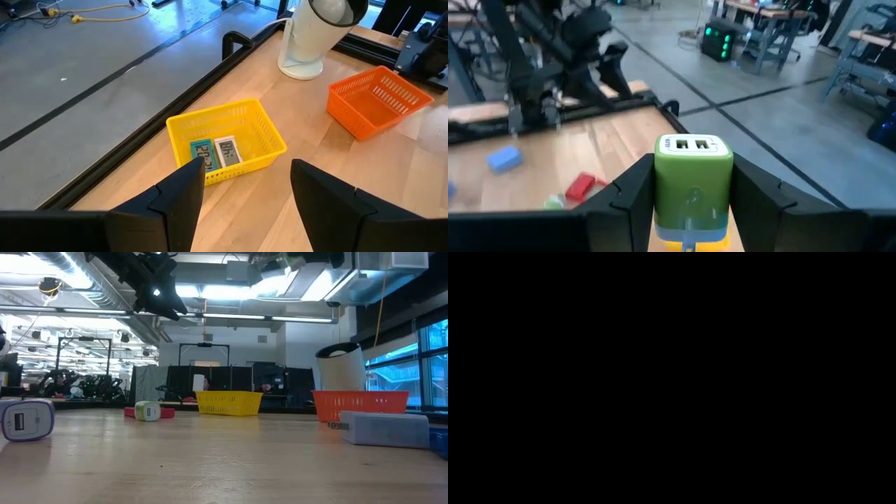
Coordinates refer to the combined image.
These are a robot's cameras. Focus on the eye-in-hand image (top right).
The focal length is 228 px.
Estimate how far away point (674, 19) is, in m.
5.281
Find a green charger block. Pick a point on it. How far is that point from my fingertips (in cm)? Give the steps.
Where the fingertips would meet: at (693, 163), depth ≈ 10.9 cm
Green charger block: at (693, 178), depth ≈ 8.6 cm
Forward = object depth − fingertip depth = 8.6 − 10.9 = -2.3 cm
Right of the fingertips ≈ -0.2 cm
Down from the fingertips ≈ 0.2 cm
Distance = √(forward² + right² + down²) = √((-2.3)² + (-0.2)² + 0.2²) = 2.3 cm
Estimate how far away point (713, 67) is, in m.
3.354
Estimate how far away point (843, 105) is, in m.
2.795
